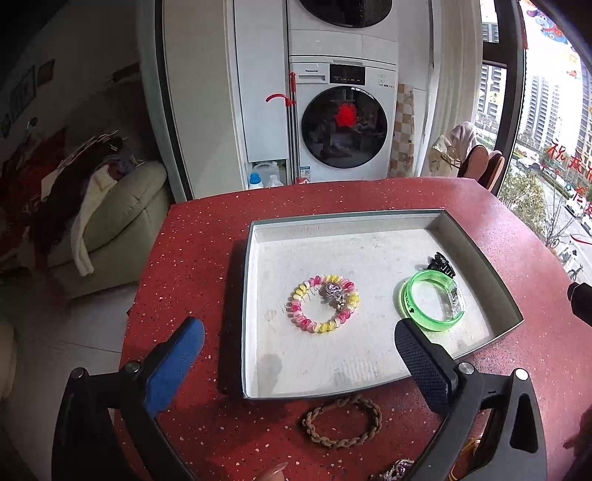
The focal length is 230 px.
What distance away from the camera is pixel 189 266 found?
0.255 meters

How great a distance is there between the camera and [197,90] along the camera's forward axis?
65.0 cm

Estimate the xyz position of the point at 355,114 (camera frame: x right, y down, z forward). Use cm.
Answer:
(30.0, -74.2, 103.2)

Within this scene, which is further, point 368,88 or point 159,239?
point 368,88

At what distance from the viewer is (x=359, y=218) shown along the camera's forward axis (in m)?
0.270

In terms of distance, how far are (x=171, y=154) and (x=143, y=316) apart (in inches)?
34.59

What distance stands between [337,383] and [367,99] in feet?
4.191

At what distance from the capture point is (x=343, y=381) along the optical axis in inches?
5.92

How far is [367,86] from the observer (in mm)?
923

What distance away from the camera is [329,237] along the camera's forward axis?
277mm

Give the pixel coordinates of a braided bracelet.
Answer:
(342, 422)

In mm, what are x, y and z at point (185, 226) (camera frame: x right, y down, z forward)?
(-174, -41, 318)

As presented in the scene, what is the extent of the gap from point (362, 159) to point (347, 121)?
247 millimetres

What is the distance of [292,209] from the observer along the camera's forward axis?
0.337 metres

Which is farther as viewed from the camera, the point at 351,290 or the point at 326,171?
the point at 326,171

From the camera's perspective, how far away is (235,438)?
0.120 m

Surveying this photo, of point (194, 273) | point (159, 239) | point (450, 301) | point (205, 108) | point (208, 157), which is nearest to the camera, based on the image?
point (450, 301)

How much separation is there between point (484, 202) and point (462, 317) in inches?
13.39
